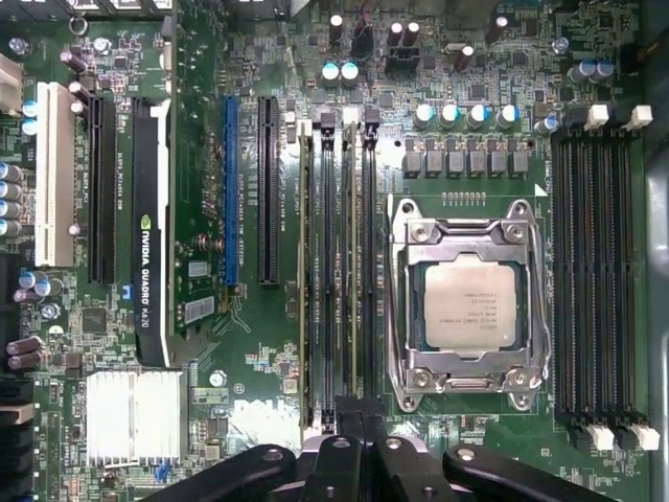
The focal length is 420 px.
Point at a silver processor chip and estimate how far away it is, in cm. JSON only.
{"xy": [469, 302], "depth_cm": 19.5}
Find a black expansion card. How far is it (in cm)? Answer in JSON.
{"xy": [153, 219], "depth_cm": 13.4}
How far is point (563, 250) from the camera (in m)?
0.200
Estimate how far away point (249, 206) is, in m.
0.204
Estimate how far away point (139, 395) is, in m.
0.193
